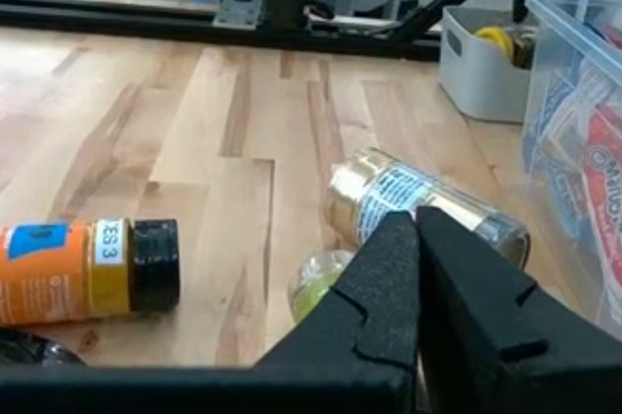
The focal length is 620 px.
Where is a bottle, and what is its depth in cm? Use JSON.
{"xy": [56, 271], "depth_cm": 27.9}
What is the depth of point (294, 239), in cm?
39.8
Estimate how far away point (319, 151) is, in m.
0.514
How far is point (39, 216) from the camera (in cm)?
38.9
